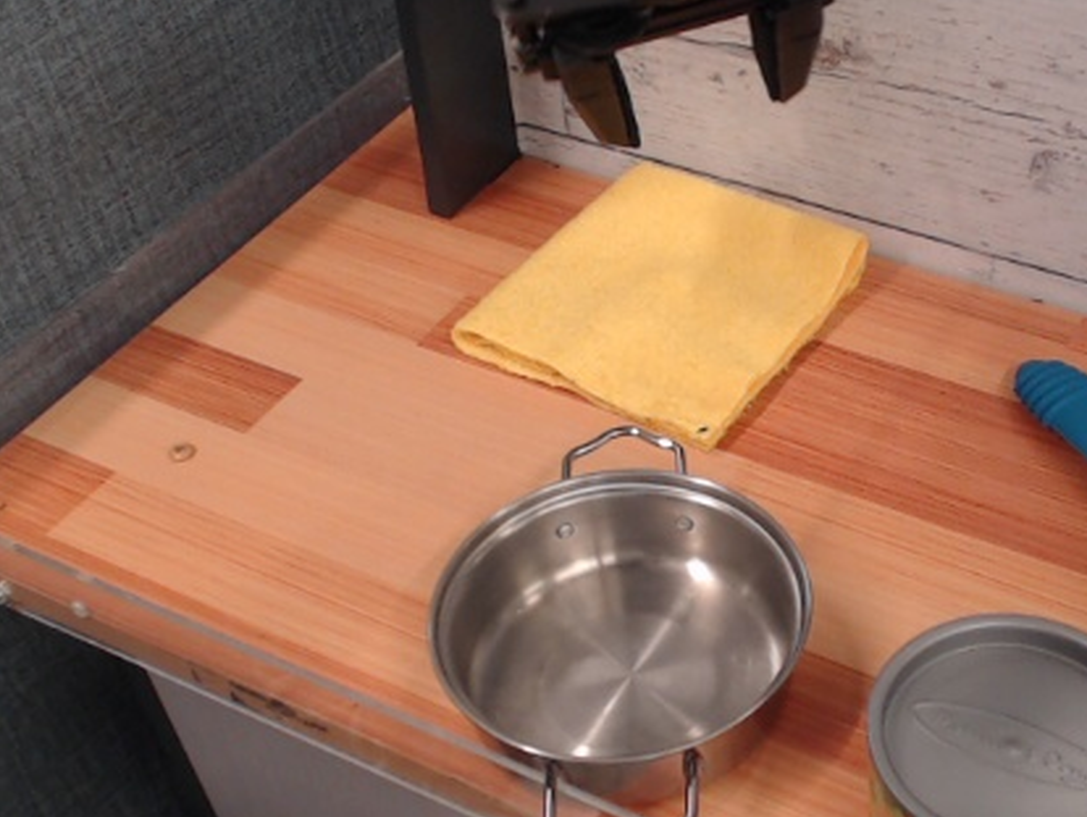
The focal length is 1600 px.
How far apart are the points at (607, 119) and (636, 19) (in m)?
0.035
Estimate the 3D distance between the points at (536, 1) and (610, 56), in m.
0.028
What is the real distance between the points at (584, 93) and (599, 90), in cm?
0.5
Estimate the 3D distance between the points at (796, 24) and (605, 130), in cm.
6.8
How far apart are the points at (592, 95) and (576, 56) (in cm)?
1.8
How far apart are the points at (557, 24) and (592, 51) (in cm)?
1.2
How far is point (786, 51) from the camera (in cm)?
47.8
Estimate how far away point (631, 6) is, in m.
0.443
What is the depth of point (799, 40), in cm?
47.5
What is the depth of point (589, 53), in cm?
45.4
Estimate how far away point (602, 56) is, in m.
0.458
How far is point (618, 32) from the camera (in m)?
0.462
